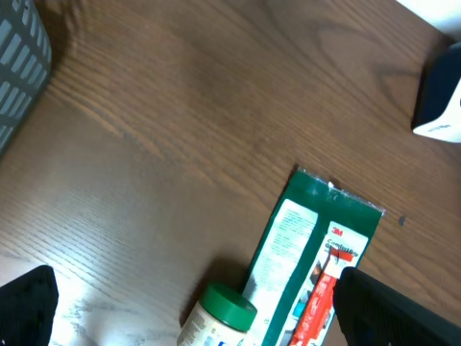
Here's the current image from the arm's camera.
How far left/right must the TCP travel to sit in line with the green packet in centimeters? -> right 17.0
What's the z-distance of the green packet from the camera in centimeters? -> 41.0
